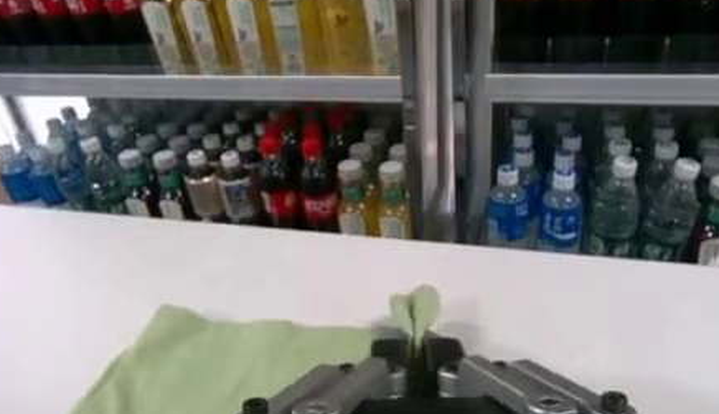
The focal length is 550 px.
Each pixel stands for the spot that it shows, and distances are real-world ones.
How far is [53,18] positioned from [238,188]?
41.4 cm

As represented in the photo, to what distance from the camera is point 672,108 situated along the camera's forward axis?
765 millimetres

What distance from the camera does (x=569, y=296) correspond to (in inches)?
15.88

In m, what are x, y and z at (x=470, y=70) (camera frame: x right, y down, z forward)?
(0.144, -0.174, 0.698)

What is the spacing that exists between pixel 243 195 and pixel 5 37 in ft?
1.613

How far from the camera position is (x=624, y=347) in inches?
14.02

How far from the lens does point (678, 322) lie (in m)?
0.367

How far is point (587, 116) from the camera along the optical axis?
818mm

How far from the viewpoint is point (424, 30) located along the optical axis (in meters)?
0.633

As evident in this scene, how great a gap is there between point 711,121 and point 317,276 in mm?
633

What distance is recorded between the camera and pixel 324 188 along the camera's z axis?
0.797 metres

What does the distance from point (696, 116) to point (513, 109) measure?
26.4cm

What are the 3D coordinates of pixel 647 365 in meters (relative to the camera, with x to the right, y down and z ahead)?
(0.191, 0.105, 0.342)

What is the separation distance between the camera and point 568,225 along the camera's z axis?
0.678m

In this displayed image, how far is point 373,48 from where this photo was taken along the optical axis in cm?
74.2

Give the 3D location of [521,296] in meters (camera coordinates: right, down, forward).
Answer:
(0.126, 0.069, 0.410)

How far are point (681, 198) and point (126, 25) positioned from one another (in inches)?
32.81
